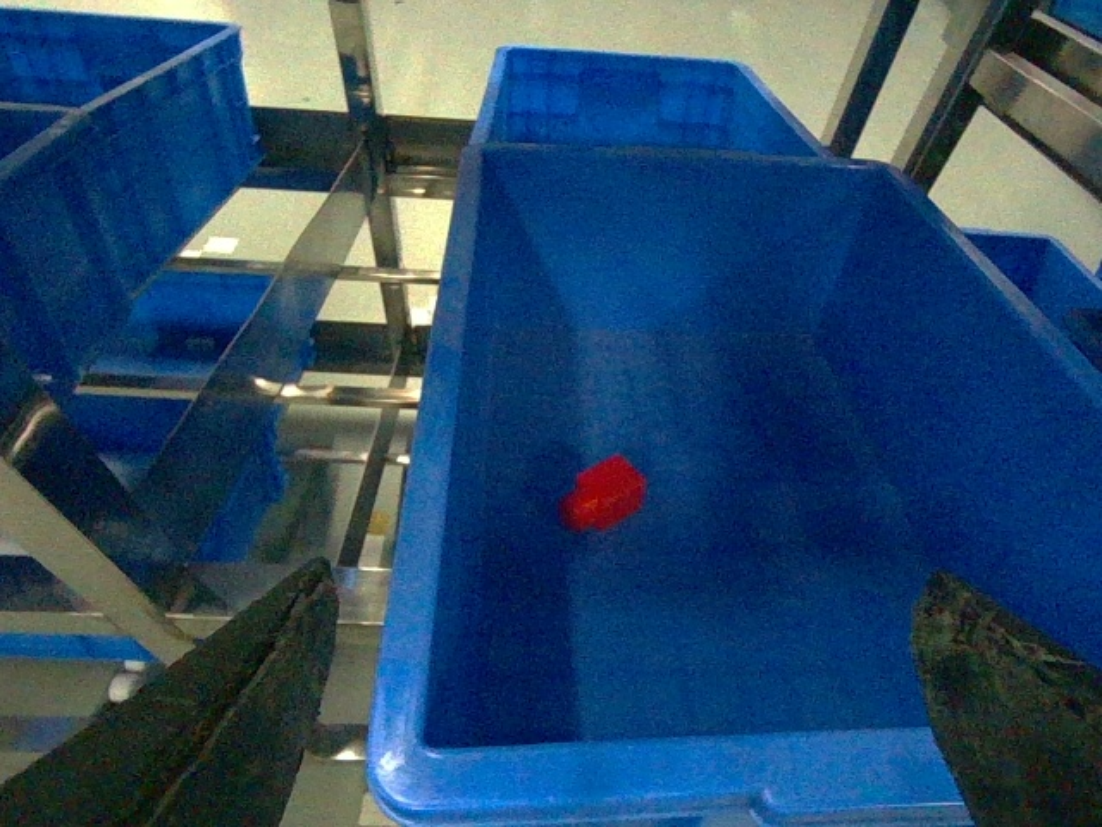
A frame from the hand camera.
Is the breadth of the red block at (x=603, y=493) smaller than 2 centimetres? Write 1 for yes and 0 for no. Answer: 0
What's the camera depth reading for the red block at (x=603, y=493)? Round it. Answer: 46 centimetres.
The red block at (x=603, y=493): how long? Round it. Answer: 6 centimetres.
